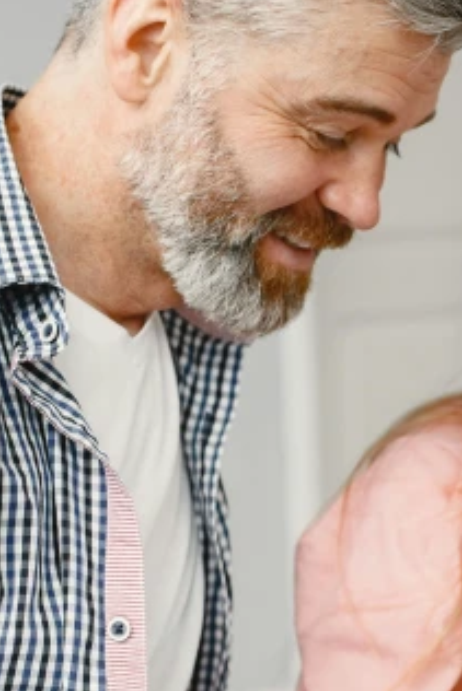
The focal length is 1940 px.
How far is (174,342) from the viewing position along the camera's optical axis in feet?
4.73

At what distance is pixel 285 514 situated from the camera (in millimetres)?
3761

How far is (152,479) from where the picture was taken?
1375 mm

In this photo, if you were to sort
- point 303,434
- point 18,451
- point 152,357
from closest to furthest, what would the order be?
point 18,451, point 152,357, point 303,434

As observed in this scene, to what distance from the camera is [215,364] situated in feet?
4.75

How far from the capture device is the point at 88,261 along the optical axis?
1.31 meters

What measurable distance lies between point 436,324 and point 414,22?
2.96 meters

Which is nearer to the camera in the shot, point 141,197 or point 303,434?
point 141,197

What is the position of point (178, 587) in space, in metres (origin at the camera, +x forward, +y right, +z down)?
(1.38, -0.04, 0.17)

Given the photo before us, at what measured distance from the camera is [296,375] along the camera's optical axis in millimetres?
3751

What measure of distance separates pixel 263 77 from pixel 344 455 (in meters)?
2.78

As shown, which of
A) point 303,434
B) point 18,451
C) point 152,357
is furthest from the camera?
point 303,434

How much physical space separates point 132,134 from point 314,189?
122 mm

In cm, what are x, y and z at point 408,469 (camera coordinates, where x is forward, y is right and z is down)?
(149, 14, 10)

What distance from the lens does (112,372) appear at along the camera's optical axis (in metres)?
1.36

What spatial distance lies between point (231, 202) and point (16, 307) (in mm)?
162

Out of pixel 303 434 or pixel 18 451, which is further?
pixel 303 434

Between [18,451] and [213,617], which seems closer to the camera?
[18,451]

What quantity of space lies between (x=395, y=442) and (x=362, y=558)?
12 centimetres

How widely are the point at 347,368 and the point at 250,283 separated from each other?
2666mm

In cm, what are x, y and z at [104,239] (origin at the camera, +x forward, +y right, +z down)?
(130, -8, -7)

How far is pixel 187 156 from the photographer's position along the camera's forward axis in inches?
49.1

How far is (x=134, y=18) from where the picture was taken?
1.24 m
